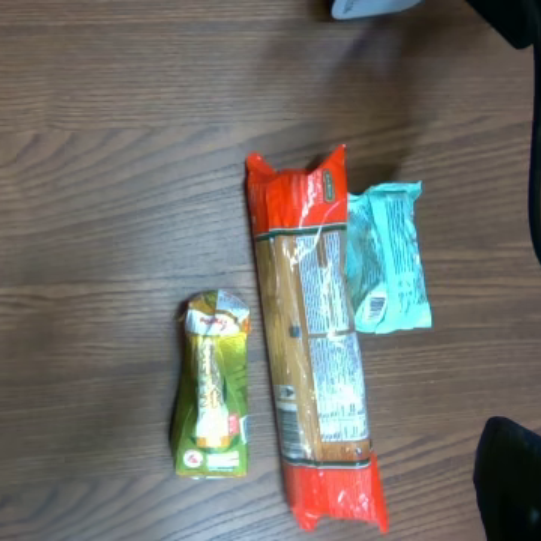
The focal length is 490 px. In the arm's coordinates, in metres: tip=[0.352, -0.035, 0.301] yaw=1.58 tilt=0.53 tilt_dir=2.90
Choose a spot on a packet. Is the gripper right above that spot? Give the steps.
Packet: at (296, 197)
Where the gripper would land: (153, 334)
Gap right in the image ≈ 0.105 m
Gap up in the image ≈ 0.107 m
Image right, in the arm's axes = (cos(yaw), sin(yaw)) = (cos(1.58), sin(1.58)) = (-0.009, 1.000)
Image up, in the arm's axes = (-sin(yaw), cos(yaw)) = (-1.000, -0.009)
Move = gap right × image right + gap up × image up = 0.105 × (-0.009, 1.000) + 0.107 × (-1.000, -0.009) = (-0.108, 0.104) m
Target = tip + move = (0.352, -0.035) + (-0.108, 0.104) = (0.244, 0.069) m
Length of the move = √((-0.108)² + 0.104²) = 0.150 m
Lined up (within 0.02 m)? 0.150 ≥ 0.02, so no
